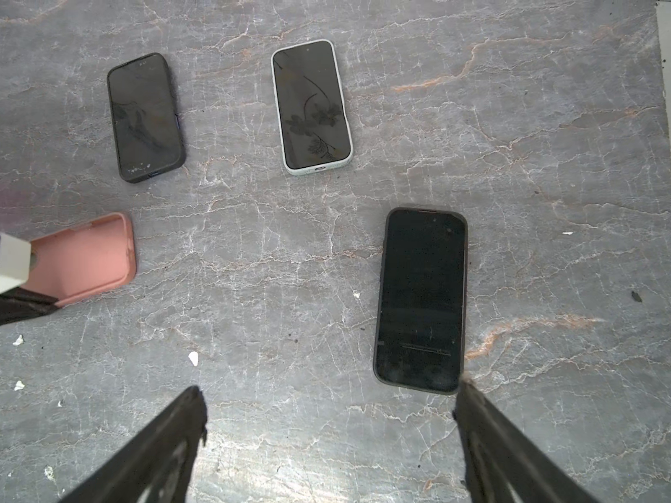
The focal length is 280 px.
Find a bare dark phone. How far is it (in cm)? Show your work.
Position in the image: (422, 300)
Edges: (379, 296), (465, 304)
Size in the image = sqrt((465 - 379)^2 + (304 - 296)^2) = 86 px
Real size: about 7.4 cm
Distance = focal length * real size / size in the image = 280 * 7.4 / 86 = 24.1 cm
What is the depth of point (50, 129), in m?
0.35
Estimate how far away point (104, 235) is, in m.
0.31
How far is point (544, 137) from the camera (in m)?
0.29
